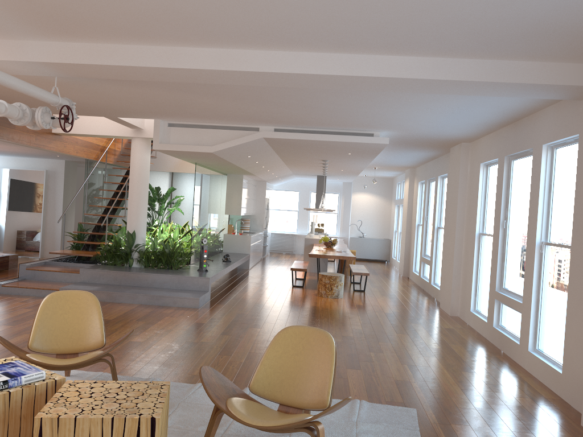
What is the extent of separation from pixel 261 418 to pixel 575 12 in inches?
118

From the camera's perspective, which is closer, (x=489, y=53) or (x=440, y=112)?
(x=489, y=53)

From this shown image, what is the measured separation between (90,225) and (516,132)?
833 centimetres

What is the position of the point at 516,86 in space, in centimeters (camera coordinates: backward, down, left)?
(-410, -107, -182)

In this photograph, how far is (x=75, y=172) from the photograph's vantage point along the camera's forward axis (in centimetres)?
1250

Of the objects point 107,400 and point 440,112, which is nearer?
point 107,400

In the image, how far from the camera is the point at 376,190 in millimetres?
16492

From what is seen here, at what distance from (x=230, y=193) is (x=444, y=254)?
565cm

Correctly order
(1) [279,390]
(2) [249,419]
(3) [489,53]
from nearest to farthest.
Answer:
(2) [249,419], (1) [279,390], (3) [489,53]

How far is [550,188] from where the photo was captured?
5146 mm

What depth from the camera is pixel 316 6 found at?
317cm

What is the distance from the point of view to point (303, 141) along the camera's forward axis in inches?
293

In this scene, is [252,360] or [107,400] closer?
[107,400]

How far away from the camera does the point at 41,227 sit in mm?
11896

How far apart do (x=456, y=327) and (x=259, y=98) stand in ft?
13.8

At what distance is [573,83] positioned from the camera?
13.0 ft

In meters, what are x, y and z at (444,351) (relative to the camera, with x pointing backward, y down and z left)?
(-5.77, 1.52, -1.75)

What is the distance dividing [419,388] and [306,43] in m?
3.09

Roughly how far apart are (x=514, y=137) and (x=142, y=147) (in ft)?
19.0

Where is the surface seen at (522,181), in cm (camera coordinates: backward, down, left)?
(-585, -43, -267)

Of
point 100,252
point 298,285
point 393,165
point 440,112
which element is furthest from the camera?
point 393,165

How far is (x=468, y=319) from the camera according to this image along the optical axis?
7347 mm

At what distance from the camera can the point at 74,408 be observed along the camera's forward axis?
2.38 meters
